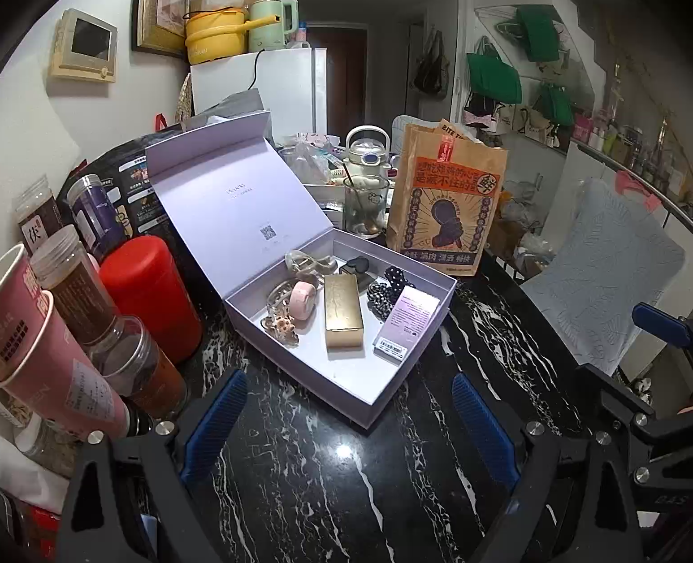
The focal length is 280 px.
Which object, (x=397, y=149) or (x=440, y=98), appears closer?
(x=397, y=149)

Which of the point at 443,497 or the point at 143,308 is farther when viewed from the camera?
the point at 143,308

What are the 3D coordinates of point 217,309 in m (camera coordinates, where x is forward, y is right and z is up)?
(0.387, -0.197, -0.042)

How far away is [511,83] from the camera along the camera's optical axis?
128.9cm

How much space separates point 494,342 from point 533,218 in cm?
179.0

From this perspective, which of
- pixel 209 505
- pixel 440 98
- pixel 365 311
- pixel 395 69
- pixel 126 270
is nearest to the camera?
pixel 209 505

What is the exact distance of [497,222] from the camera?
69.94 inches

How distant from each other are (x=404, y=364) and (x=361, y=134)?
481 mm

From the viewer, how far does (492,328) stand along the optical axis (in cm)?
36.7

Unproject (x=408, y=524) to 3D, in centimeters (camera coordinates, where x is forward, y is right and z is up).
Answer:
(17.9, 5.9, -22.7)

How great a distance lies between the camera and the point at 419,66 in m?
1.716

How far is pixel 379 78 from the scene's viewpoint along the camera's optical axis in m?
2.821

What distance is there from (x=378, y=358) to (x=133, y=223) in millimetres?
394

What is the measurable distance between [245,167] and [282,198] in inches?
3.21

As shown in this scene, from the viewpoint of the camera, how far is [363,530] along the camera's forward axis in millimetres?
176

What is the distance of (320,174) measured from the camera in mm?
537

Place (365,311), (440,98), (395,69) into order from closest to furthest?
(365,311), (440,98), (395,69)

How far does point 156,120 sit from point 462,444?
105.9 cm

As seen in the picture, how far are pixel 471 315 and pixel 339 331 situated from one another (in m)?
0.213

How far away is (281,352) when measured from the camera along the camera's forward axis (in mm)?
285

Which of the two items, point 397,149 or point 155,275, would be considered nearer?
point 155,275

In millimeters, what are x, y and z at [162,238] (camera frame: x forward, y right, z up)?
(341, -274, 68)

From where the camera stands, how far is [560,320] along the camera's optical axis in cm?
68.0
